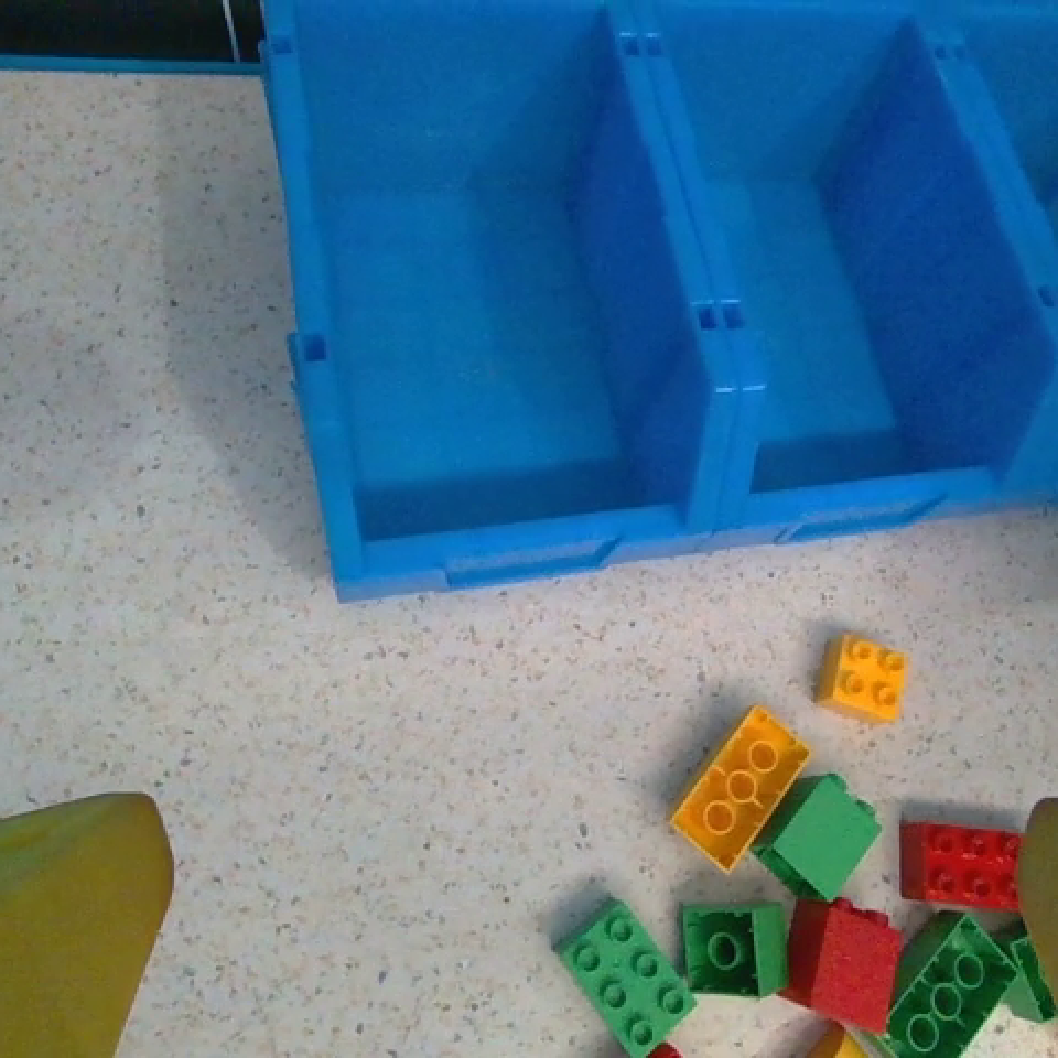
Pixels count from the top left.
- required jaw opening for the red brick located at <845, 948>: 3.9 cm
